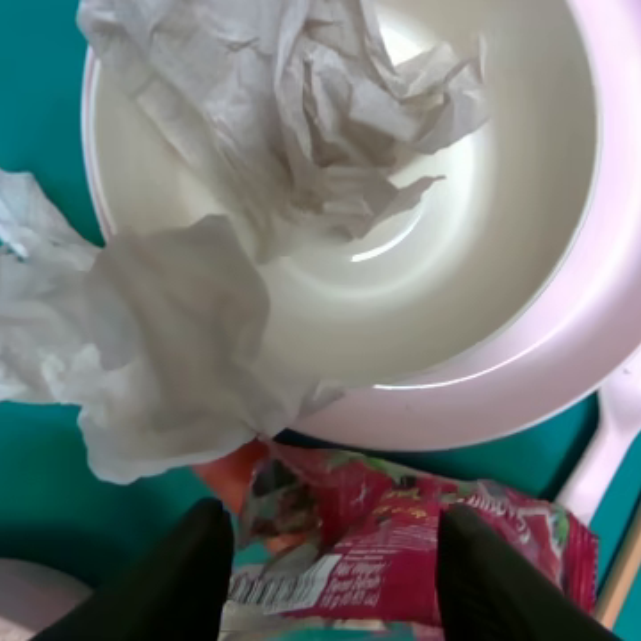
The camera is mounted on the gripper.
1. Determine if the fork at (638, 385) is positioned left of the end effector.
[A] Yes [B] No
[B] No
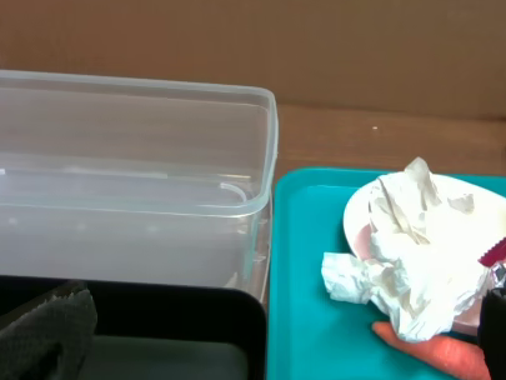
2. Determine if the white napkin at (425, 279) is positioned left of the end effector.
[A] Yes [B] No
[B] No
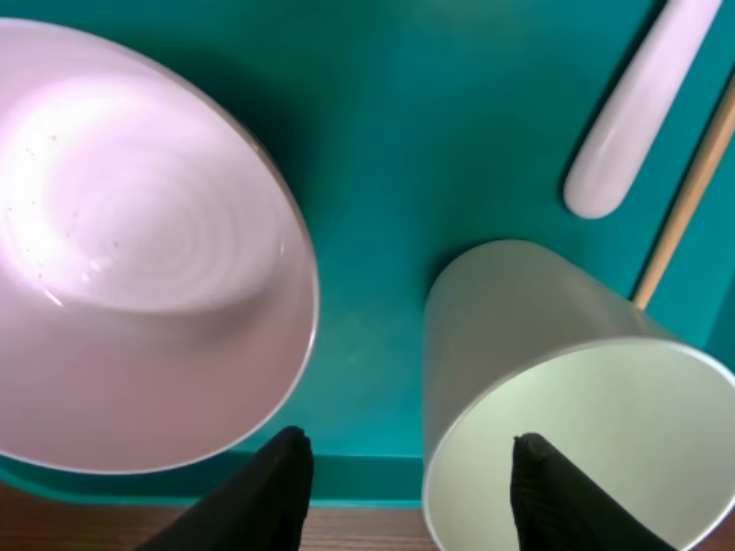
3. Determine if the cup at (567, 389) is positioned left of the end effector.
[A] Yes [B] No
[B] No
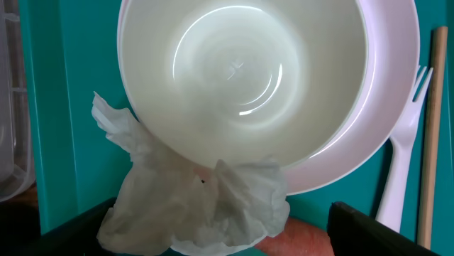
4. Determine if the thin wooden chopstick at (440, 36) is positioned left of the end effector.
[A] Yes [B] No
[B] No
